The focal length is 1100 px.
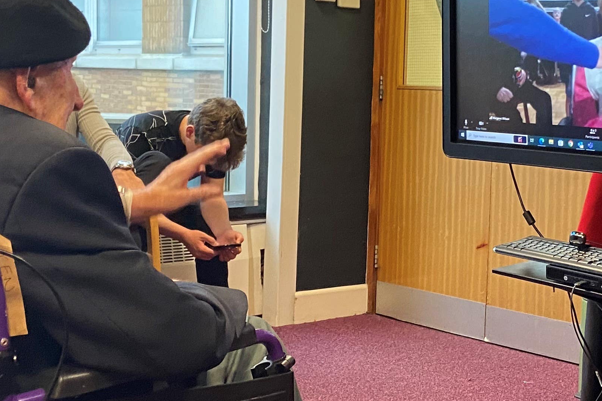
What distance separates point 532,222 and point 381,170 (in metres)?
2.40

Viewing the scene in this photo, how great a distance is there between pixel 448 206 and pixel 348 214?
0.54 m

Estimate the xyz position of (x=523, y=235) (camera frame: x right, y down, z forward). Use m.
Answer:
(0.91, 0.14, 4.47)

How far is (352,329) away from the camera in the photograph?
15.7 feet

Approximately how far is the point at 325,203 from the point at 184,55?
0.89m

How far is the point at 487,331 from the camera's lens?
179 inches

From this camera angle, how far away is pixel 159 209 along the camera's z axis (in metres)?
1.63

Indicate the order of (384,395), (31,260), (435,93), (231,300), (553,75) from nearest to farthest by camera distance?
(31,260)
(231,300)
(553,75)
(384,395)
(435,93)

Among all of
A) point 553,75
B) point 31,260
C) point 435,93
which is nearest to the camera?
point 31,260

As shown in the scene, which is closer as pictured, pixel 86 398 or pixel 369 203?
pixel 86 398

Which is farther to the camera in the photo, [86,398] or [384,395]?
[384,395]

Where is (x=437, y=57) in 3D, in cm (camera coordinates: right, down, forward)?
(58, -60, 466)

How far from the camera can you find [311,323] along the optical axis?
491 centimetres

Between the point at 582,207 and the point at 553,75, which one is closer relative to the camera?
the point at 553,75

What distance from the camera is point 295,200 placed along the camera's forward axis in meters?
4.88

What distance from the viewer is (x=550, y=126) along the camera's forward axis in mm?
2668

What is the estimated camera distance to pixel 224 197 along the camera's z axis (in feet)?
14.9

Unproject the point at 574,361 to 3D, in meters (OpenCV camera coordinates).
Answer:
(1.05, 0.62, 4.15)

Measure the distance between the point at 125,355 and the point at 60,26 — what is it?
42 centimetres

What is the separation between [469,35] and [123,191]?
3.46ft

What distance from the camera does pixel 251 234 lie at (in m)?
4.87

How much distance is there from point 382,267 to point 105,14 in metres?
1.63

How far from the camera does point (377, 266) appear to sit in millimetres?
5101
